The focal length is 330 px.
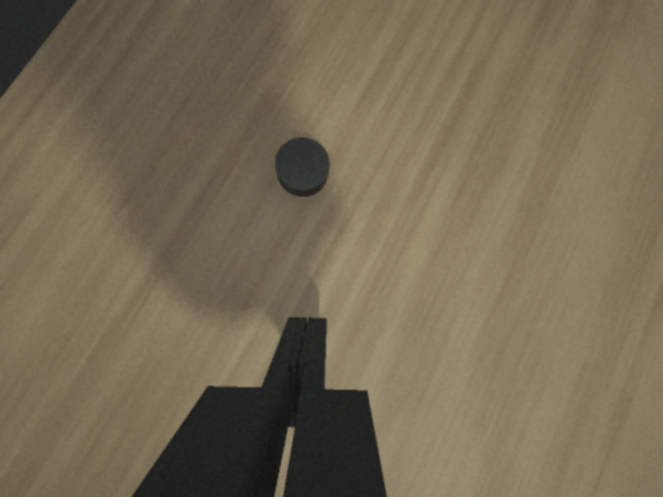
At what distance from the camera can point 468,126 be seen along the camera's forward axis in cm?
18.5

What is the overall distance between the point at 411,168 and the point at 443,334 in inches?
3.50

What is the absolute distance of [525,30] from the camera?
0.643 ft

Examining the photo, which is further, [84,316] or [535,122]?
[535,122]

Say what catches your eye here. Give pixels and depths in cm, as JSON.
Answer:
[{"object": "cap", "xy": [302, 166], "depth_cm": 16.2}]

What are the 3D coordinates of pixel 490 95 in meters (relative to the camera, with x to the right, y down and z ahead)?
(0.090, -0.087, 0.189)

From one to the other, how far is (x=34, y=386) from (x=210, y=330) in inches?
3.21

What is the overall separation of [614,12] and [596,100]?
6.1 cm

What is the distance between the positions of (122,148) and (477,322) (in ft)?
0.666

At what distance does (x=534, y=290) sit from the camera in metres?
0.176

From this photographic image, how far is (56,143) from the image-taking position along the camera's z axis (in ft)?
0.548

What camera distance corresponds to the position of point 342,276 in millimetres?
170

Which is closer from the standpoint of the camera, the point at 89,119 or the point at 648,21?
the point at 89,119

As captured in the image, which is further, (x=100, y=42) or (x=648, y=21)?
(x=648, y=21)

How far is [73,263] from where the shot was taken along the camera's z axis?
16.0cm

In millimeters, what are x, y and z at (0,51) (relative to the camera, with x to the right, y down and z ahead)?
(-987, -589, 990)

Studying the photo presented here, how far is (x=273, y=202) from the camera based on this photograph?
0.172 m

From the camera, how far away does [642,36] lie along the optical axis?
202 millimetres
